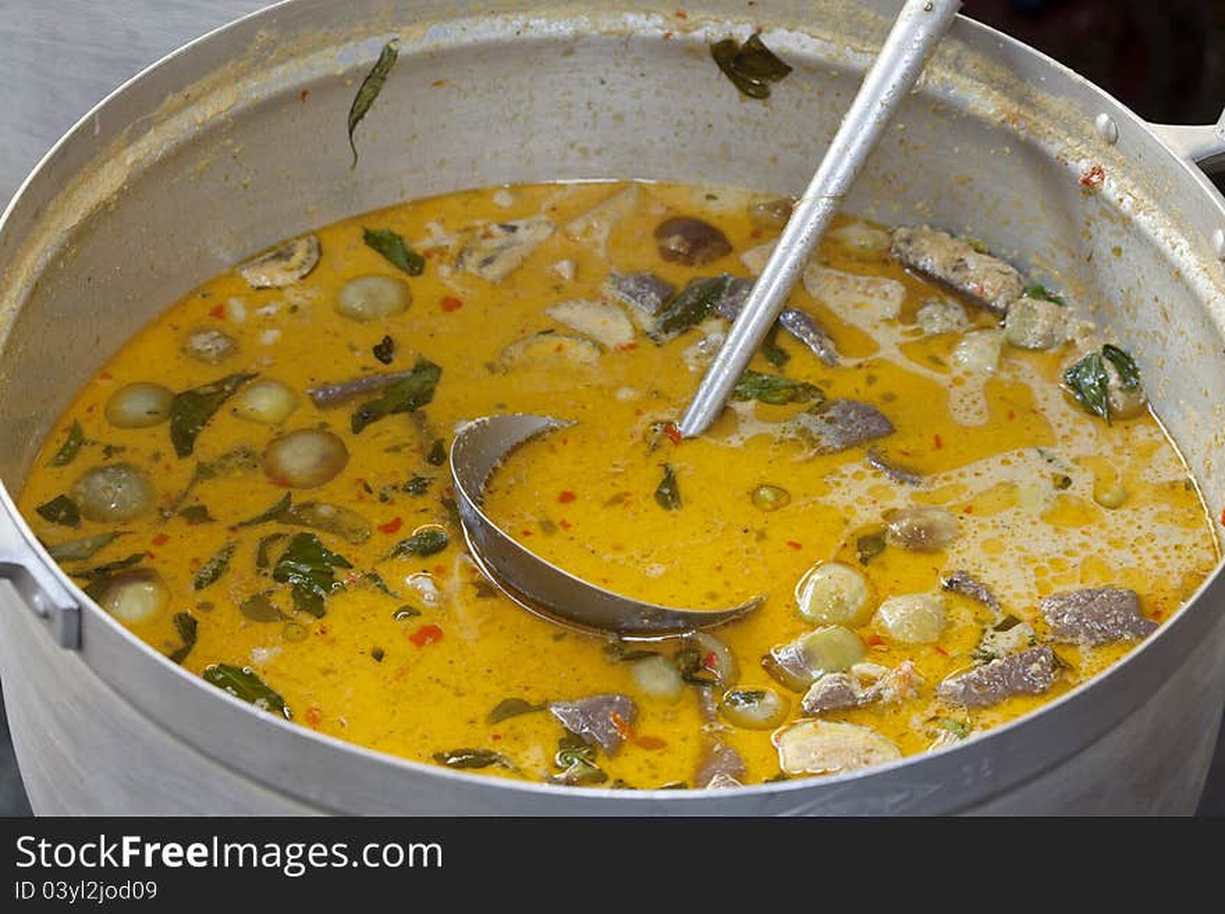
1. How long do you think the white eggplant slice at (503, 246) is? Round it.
It comes to about 4cm.
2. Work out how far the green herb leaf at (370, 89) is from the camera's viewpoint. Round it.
I'd estimate 100cm.
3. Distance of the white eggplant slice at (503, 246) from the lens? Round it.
It's roughly 101cm from the lens.
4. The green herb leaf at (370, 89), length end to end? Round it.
My estimate is 5cm.
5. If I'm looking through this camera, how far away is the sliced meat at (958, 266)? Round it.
It's roughly 100cm from the lens.
